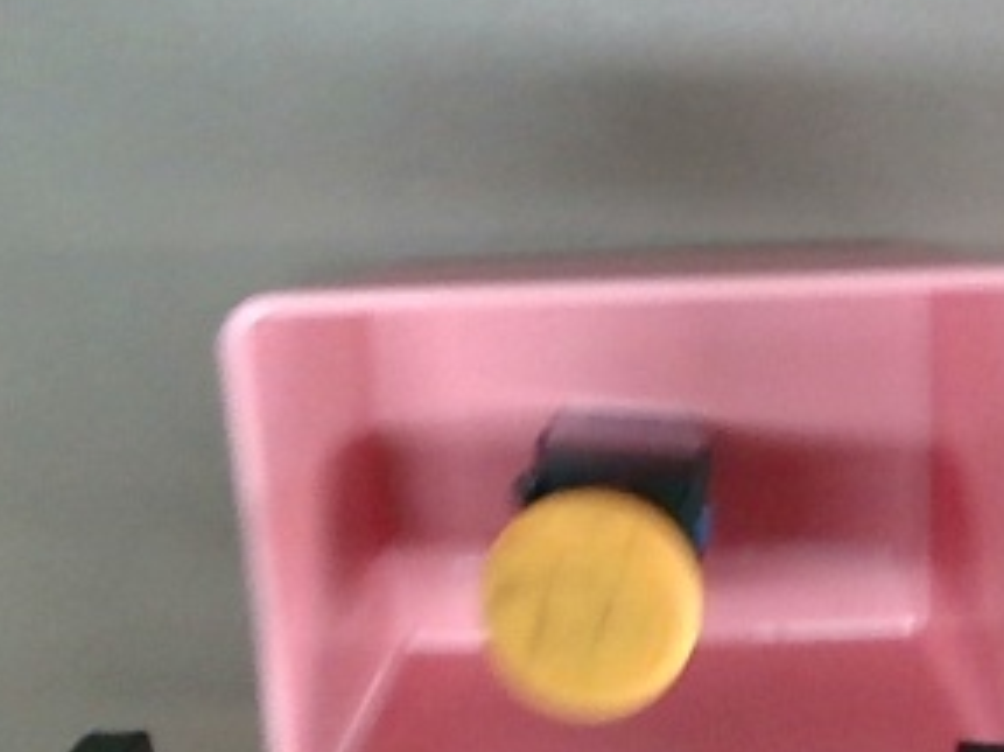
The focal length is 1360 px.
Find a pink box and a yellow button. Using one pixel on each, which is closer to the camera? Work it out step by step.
Pink box: at (876, 400), depth ≈ 30.9 cm
Yellow button: at (596, 575), depth ≈ 23.2 cm
Compare the depths: 23.2 < 30.9
Answer: yellow button
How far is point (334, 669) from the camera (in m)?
0.276
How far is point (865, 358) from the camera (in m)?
0.307
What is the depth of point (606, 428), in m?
0.298
